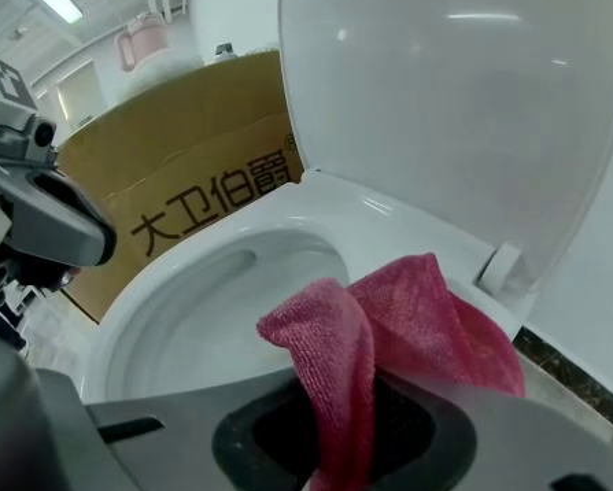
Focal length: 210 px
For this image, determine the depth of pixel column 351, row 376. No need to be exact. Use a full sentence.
The image puts pixel column 351, row 376 at a depth of 7cm.
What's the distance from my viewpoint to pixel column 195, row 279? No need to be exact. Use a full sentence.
The distance from the camera to pixel column 195, row 279 is 31cm.
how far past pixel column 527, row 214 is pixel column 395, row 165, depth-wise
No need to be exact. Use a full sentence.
Relative to the camera, pixel column 395, row 165 is deeper than pixel column 527, row 214 by 9cm.
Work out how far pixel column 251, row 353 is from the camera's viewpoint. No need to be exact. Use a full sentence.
The distance from the camera to pixel column 251, row 353 is 32cm.
